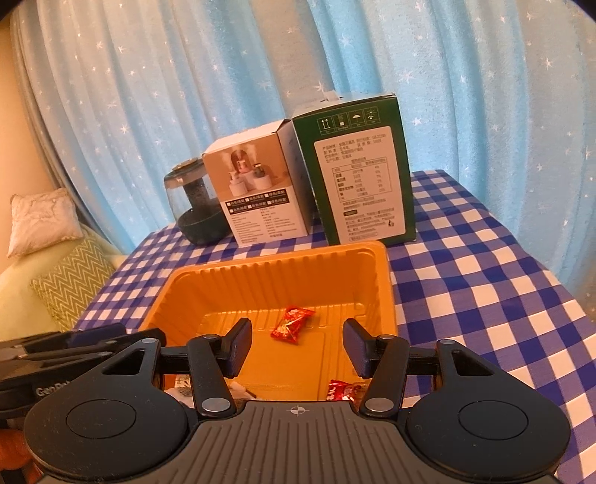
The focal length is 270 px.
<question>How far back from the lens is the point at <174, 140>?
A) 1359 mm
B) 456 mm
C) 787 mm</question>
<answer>C) 787 mm</answer>
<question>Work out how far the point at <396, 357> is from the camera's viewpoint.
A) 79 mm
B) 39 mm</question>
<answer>A) 79 mm</answer>
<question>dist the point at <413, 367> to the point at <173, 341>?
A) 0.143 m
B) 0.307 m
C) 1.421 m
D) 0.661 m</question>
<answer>B) 0.307 m</answer>
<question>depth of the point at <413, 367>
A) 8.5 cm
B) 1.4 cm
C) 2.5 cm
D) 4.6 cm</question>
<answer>A) 8.5 cm</answer>
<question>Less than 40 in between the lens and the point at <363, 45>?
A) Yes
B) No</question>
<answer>A) Yes</answer>
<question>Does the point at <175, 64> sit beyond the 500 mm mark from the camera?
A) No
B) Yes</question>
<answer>B) Yes</answer>
